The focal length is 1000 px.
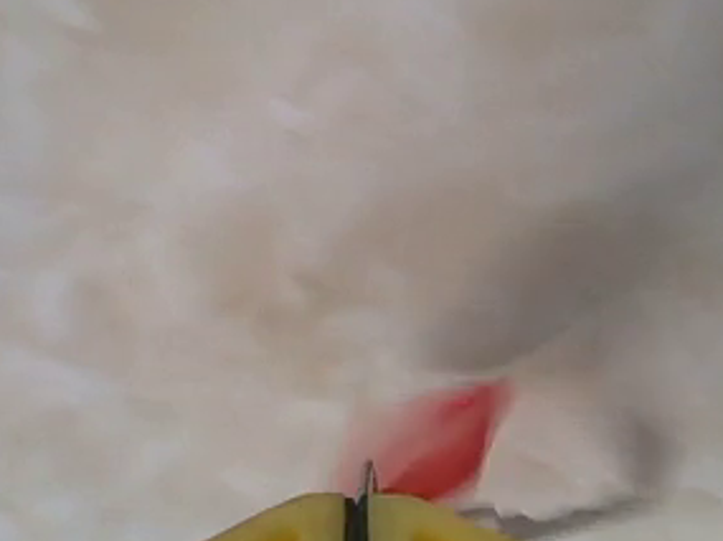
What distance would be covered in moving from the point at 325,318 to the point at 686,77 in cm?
7.5

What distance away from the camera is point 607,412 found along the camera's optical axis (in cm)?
14.9

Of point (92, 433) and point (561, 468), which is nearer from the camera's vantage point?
point (561, 468)

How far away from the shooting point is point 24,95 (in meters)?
0.226

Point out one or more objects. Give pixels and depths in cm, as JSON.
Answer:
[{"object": "tiny red-headed key", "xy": [442, 438], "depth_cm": 16.6}]

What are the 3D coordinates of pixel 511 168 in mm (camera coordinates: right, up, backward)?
(23, 16, -155)

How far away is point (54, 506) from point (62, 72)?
0.097 m

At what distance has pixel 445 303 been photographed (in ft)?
0.536

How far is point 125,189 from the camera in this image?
8.15 inches

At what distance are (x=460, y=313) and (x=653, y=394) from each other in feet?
0.108

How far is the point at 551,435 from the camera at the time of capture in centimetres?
15.4

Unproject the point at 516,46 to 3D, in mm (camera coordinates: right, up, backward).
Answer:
(24, 35, -152)

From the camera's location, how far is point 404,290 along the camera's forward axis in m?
0.168

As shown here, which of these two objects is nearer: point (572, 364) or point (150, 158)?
point (572, 364)

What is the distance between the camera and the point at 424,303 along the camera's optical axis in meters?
0.166

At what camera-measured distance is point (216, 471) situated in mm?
197

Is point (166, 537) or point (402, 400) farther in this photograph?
point (166, 537)

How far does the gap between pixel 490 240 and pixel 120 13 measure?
0.098 meters
